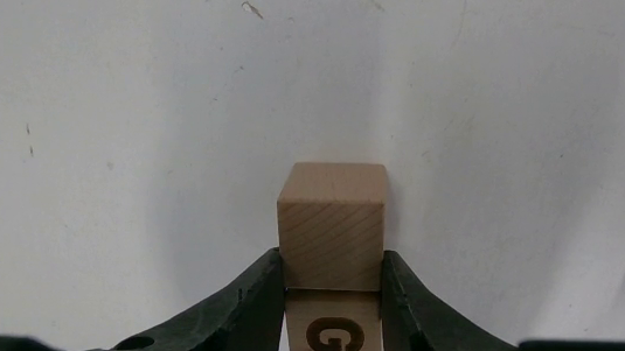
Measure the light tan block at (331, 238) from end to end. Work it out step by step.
True size ≈ 3.9 cm
Edges: (331, 163), (331, 288)
Size in pixels = 288 - 163 = 125 px
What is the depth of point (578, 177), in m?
0.148
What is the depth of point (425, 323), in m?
0.086
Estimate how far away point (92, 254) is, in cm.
17.3
